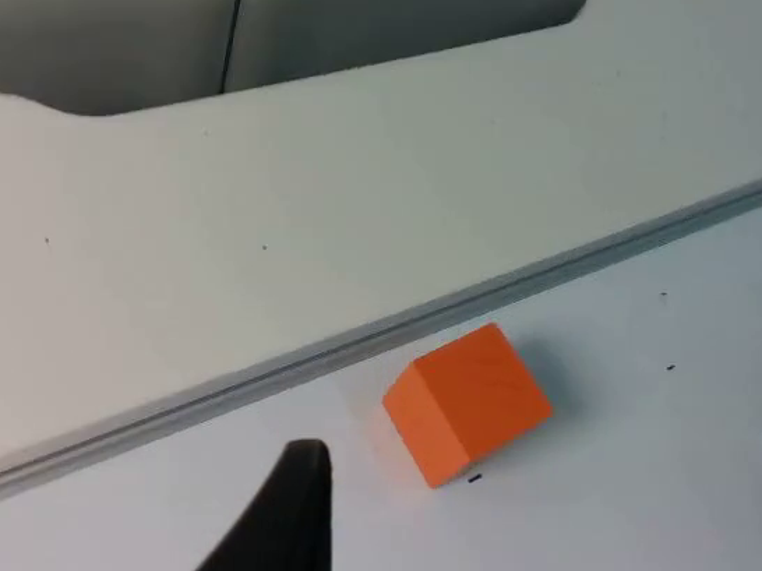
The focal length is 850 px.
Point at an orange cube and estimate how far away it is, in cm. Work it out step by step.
Position in the image: (465, 404)
Opposite edges: (402, 438), (523, 363)
Apparent size = √((523 - 402)² + (438 - 363)²) = 142 px
Actual size ≈ 6.9 cm
Distance = focal length · actual size / apparent size = 850 · 6.9 / 142 = 41.3 cm
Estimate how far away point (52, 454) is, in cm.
37.4
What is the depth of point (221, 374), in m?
0.41
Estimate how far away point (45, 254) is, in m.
0.43
